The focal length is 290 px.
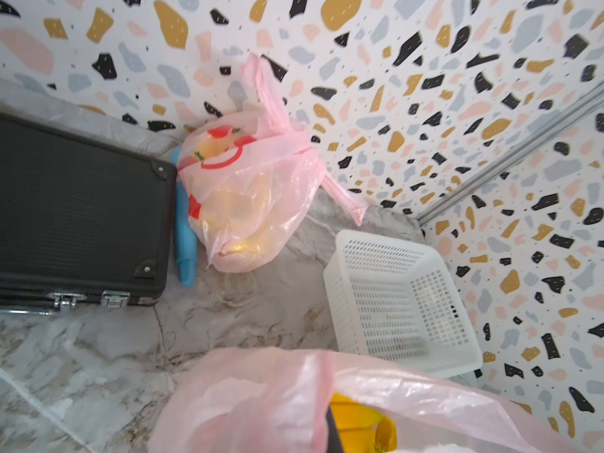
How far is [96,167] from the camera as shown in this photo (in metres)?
0.387

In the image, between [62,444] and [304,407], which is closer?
[304,407]

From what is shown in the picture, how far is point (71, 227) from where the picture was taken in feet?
1.106

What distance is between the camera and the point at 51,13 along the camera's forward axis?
1.279ft

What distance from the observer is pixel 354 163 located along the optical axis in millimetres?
724

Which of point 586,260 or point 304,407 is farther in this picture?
point 586,260

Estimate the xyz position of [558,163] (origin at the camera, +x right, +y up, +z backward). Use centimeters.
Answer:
(63.6, 14.6, -69.8)

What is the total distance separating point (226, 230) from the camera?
406 millimetres

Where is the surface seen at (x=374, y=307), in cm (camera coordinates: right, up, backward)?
(16.0, -16.8, -62.9)

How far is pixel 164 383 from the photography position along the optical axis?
1.196 ft

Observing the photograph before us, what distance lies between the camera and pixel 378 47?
0.502 metres

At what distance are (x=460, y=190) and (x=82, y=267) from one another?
0.919 m

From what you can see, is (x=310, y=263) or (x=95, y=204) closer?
(x=95, y=204)

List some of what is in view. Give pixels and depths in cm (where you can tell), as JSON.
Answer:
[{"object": "yellow banana", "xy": [355, 423]}, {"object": "white perforated basket", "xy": [390, 303], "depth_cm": 66.6}, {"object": "black case", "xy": [27, 206], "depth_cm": 32.5}]

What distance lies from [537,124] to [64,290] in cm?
97.7

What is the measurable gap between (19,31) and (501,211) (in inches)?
40.62

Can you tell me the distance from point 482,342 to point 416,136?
55.4 centimetres

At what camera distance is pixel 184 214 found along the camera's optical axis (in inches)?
17.75
